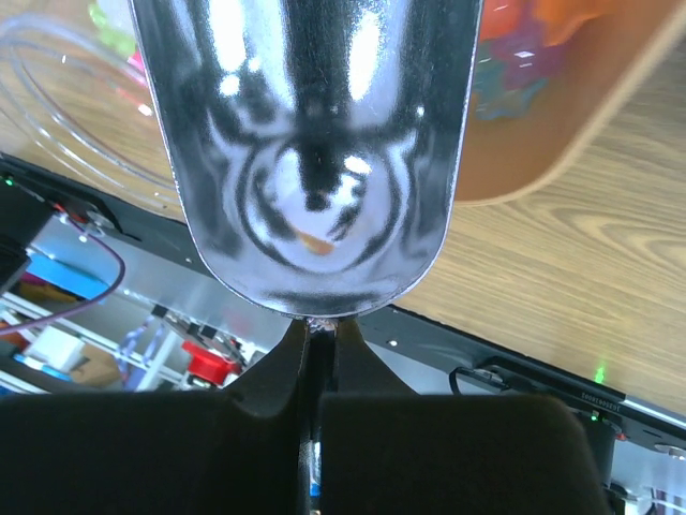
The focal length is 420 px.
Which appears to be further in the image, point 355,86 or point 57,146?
point 57,146

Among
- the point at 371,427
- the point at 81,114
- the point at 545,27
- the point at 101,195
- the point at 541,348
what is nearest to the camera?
the point at 371,427

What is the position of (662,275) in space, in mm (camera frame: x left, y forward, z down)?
(-145, 191, 7)

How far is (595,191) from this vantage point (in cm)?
16.2

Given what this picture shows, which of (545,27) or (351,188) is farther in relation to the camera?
(545,27)

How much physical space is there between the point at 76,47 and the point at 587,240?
0.873 feet

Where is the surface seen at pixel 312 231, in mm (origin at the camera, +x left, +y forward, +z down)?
(7, 89, -6)

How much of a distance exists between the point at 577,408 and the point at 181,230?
0.40m

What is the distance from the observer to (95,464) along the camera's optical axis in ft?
0.10

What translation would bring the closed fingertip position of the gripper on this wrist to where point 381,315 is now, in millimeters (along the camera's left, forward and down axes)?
(-39, 245, 33)

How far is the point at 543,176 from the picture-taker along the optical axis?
0.10 meters

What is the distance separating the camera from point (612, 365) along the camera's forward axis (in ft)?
0.97

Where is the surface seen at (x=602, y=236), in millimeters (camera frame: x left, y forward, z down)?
(-113, 184, -10)

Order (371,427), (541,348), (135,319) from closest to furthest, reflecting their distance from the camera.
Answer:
1. (371,427)
2. (541,348)
3. (135,319)

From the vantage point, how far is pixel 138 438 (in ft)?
0.10

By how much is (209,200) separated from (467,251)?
0.18 m

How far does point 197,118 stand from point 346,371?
57 mm

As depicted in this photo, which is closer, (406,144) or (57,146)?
(406,144)

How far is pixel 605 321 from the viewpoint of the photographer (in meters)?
0.25

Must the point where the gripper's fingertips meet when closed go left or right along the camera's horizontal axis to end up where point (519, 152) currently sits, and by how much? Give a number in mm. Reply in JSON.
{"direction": "right", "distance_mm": 54}

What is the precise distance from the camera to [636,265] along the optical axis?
19.2cm

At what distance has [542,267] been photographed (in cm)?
22.3

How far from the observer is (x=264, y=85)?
72 millimetres

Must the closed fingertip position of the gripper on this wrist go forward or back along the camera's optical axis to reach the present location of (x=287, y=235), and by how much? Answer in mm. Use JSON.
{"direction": "back", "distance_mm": 60}

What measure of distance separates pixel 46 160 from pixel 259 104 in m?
0.40

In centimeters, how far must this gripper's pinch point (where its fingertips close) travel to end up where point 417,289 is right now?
17.2

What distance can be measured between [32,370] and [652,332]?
2391mm
